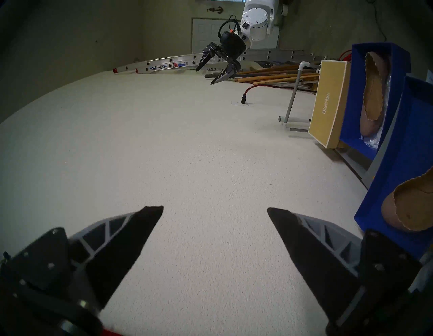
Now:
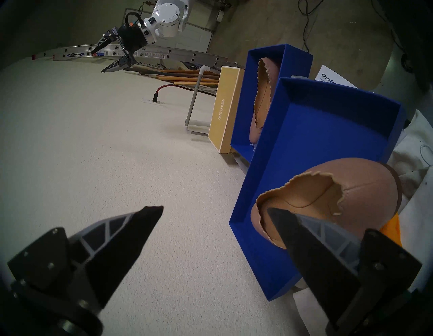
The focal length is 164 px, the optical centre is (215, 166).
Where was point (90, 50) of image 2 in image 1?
[171, 62]
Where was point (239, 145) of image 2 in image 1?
[350, 139]
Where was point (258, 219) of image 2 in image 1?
[393, 210]
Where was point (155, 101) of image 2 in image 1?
[243, 102]
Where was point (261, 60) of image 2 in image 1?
[368, 54]
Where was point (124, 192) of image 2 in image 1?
[243, 186]
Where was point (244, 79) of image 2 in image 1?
[352, 73]
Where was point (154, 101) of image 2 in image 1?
[242, 102]
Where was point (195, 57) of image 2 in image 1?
[270, 55]
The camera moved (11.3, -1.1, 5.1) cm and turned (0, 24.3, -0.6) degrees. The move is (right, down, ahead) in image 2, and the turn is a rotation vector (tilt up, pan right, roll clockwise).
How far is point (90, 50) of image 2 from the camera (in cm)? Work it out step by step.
In image 1: (171, 62)
Lens distortion: too large to triangulate
Estimated depth ≈ 147.1 cm
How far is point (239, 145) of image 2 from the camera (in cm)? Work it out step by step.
In image 1: (350, 139)
Lens distortion: too large to triangulate
Estimated depth ≈ 56.8 cm
